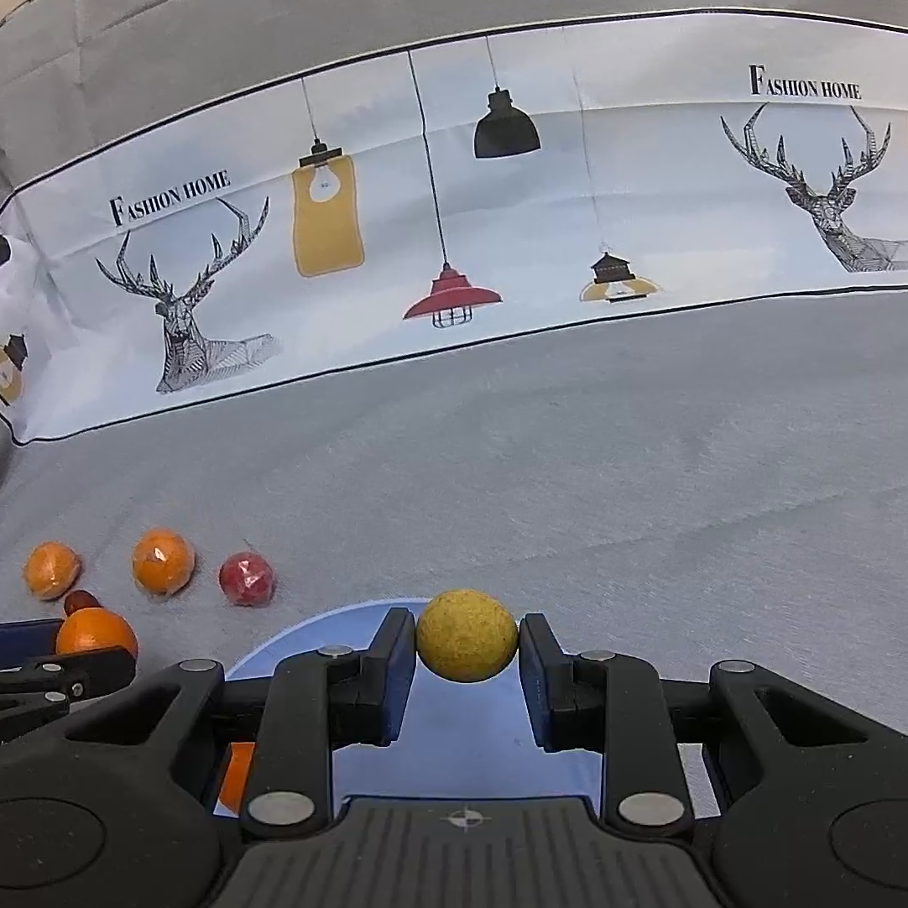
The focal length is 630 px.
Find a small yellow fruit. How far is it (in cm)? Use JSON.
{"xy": [467, 634], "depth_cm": 13.3}
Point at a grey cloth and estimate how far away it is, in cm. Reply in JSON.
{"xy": [768, 504], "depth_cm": 30.5}
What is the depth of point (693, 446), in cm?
34.5
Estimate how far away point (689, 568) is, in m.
0.289
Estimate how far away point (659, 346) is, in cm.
41.6
